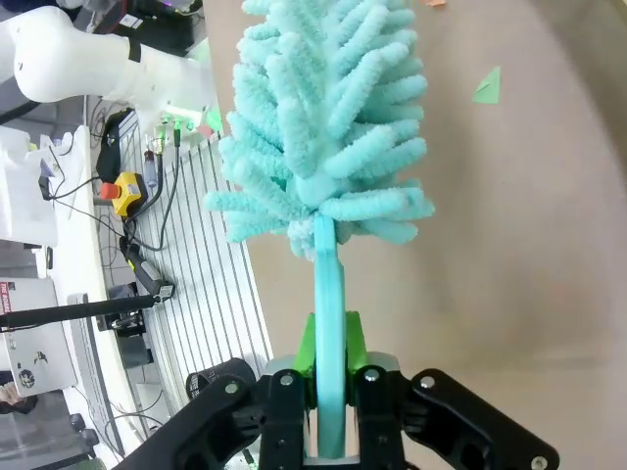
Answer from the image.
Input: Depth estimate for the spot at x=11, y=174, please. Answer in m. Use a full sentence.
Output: From where the picture was taken, the spot at x=11, y=174 is about 0.592 meters away.
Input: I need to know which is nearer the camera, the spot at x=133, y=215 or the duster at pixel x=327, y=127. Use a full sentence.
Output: Checking the spot at x=133, y=215 against the duster at pixel x=327, y=127, the one with less depth is the duster at pixel x=327, y=127.
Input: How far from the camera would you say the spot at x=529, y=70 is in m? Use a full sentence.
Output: From where the picture was taken, the spot at x=529, y=70 is about 0.246 meters away.
